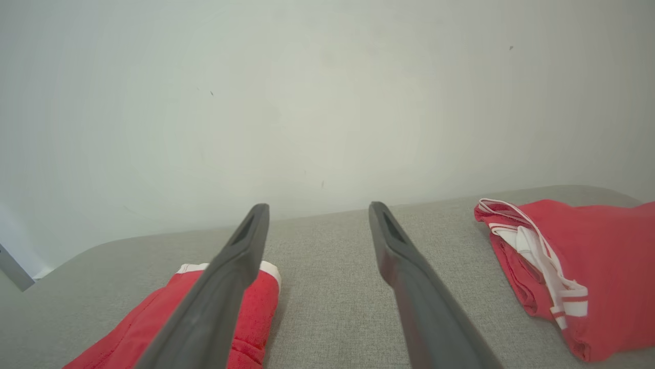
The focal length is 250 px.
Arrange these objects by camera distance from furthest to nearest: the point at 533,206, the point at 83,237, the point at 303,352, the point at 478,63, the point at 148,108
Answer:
the point at 83,237, the point at 148,108, the point at 478,63, the point at 533,206, the point at 303,352

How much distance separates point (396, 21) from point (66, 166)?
915 millimetres

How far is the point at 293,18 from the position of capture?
1.483 ft

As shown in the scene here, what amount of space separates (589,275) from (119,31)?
0.84 meters

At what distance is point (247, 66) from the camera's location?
500 millimetres

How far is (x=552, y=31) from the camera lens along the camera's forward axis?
0.40 m

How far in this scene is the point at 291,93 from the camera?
0.51 meters

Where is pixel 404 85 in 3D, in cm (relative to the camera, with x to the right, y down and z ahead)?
(14.3, -22.3, 47.1)

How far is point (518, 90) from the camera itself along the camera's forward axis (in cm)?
44.4

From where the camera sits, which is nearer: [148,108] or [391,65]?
[391,65]

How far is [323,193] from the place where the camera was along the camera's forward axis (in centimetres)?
59.0

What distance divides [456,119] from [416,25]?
0.594ft

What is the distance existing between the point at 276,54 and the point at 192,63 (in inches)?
7.25

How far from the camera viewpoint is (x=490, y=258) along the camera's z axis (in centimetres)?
26.6

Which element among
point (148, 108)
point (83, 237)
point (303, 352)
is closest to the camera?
point (303, 352)

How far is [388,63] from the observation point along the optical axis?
0.46 metres

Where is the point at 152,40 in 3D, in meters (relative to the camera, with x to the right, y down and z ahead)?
(-0.365, -0.342, 0.509)

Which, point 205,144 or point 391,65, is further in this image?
point 205,144

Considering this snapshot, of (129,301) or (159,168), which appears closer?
(129,301)

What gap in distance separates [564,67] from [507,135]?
13.7 cm

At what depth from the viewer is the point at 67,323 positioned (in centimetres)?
32.6

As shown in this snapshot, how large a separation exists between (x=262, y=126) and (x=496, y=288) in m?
0.50

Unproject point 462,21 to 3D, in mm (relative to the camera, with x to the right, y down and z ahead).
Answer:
(228, -309, 414)
